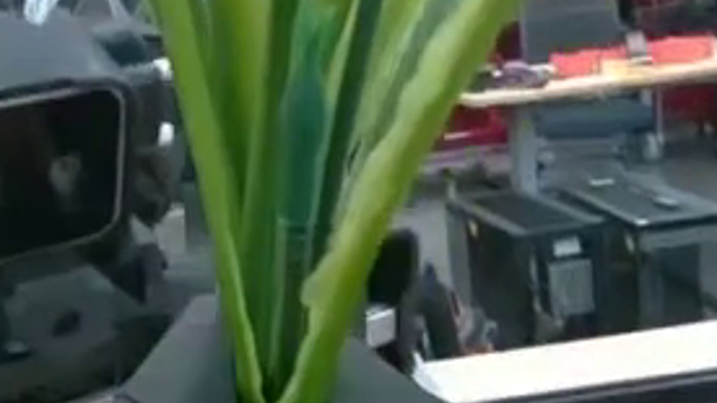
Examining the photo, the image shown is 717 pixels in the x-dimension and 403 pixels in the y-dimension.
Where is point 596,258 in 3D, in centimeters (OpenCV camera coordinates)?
(56.6, 13.9, 224.0)

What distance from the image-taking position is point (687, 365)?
705 mm

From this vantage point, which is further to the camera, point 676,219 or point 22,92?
point 676,219

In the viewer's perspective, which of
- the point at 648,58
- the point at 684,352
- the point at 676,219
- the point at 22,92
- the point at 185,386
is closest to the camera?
the point at 185,386

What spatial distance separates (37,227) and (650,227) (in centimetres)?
214.2

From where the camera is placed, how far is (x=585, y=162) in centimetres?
393.5

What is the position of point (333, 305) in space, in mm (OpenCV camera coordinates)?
(-2, 9, 74)

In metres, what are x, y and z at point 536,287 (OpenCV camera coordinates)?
(0.421, 0.210, 2.212)

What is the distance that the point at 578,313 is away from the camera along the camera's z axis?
2265 mm

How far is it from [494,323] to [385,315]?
7.188 feet

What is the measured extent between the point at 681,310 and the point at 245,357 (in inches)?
92.72

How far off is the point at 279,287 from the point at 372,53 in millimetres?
23

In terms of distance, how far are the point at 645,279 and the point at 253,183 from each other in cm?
225.5

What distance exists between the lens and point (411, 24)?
0.077 meters

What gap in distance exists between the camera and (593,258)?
224.0cm

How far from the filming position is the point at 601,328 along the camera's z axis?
2.280 meters

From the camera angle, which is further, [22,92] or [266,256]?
[22,92]

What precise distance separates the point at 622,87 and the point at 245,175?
9.965ft

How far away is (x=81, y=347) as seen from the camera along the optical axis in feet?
0.584

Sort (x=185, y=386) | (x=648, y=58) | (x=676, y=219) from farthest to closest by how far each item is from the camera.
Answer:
(x=648, y=58) → (x=676, y=219) → (x=185, y=386)

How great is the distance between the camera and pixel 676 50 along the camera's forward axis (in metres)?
3.145

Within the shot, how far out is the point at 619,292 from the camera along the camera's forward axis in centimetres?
225.4
